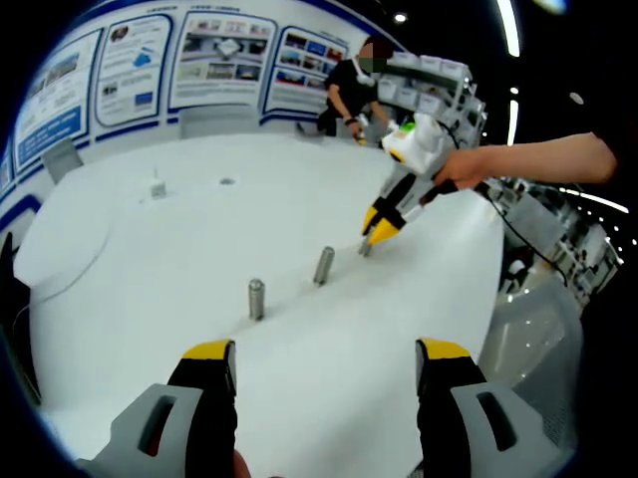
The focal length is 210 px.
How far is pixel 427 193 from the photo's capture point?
10.49 inches

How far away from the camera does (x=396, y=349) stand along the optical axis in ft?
0.729

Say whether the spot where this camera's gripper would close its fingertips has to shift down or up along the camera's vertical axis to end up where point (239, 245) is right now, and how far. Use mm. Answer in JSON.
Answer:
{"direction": "up", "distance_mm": 56}

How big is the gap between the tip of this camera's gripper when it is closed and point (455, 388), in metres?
0.077

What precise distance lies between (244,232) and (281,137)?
816mm

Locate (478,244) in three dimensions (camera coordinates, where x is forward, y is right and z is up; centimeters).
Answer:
(52.7, 48.0, -0.1)

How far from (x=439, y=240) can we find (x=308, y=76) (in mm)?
2412

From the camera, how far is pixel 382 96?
2.193 m

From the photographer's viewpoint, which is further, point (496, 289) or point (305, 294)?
point (496, 289)

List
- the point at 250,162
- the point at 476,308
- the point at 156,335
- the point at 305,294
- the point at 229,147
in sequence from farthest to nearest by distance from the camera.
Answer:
the point at 229,147, the point at 250,162, the point at 476,308, the point at 305,294, the point at 156,335

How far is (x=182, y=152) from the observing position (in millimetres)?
578

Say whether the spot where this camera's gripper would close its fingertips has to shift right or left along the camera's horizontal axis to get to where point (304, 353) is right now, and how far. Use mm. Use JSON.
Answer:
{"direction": "left", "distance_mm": 22}

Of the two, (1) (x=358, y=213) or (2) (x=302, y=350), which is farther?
(1) (x=358, y=213)

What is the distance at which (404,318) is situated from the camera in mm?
263

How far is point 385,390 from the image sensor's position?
17.7 cm

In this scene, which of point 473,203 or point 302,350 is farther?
point 473,203

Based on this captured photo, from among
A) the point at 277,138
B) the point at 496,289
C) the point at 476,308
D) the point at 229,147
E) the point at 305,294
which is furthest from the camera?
the point at 277,138

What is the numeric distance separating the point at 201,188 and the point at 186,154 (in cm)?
30.5

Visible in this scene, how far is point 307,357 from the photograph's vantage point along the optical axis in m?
0.196

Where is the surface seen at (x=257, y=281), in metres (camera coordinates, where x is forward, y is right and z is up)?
(0.188, -0.060, -0.035)

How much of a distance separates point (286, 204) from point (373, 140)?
151.1cm

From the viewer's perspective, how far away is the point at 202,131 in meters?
0.783

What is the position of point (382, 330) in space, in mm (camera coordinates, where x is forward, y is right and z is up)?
(241, 74, -107)

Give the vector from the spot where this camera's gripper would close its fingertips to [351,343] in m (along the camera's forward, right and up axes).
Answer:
(0.104, 0.029, -0.054)

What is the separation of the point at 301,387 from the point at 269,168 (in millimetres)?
555

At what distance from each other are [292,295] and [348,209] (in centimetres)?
27.5

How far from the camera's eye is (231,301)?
0.226 meters
